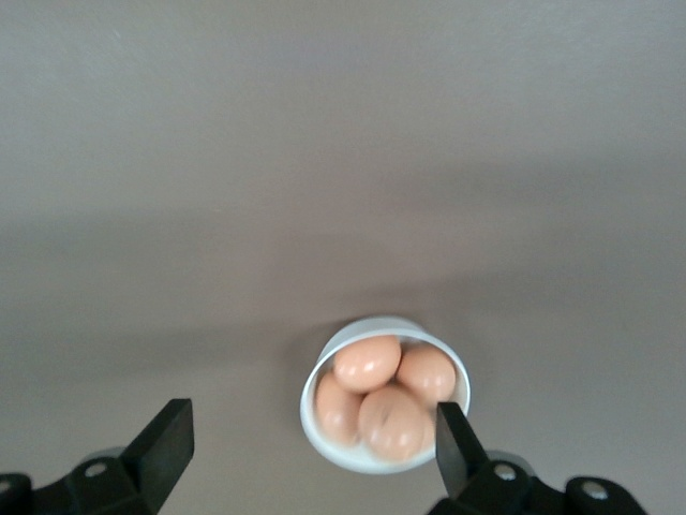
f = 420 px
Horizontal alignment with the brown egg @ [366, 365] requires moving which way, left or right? Right
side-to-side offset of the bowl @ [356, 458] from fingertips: 0.8in right
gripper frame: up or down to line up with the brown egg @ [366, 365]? Down
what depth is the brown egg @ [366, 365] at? ~10.9in
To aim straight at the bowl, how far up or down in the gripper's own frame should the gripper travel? 3.9in down
